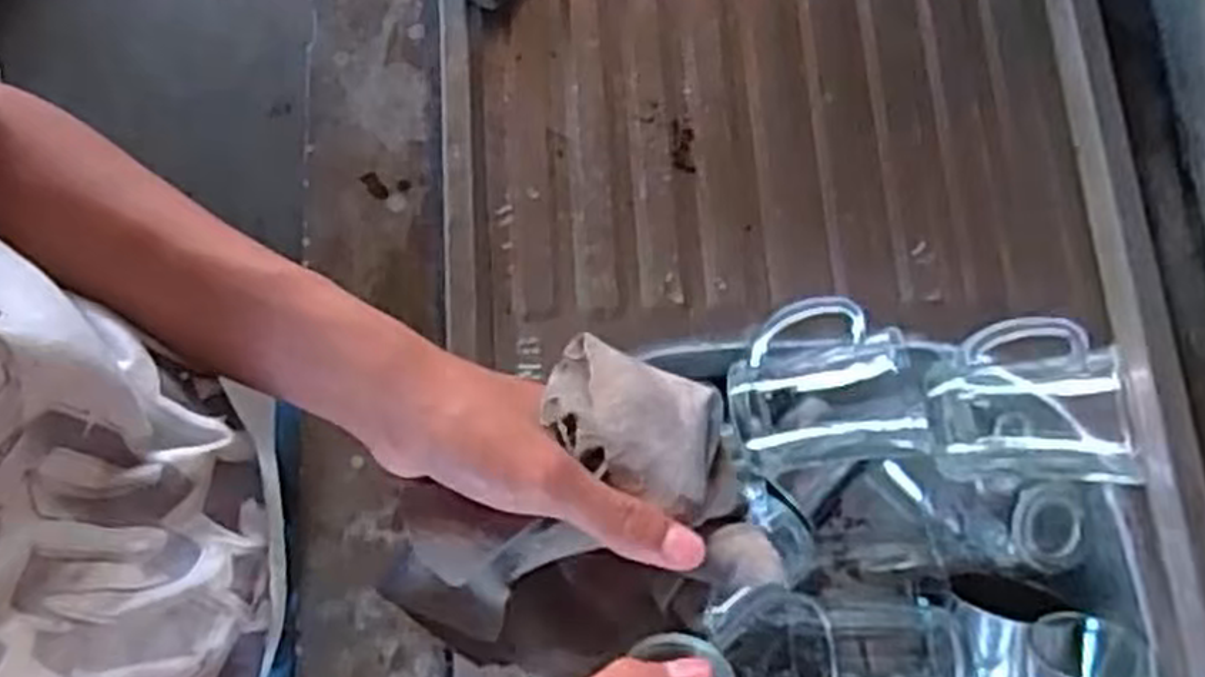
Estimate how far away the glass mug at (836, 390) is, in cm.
58.5
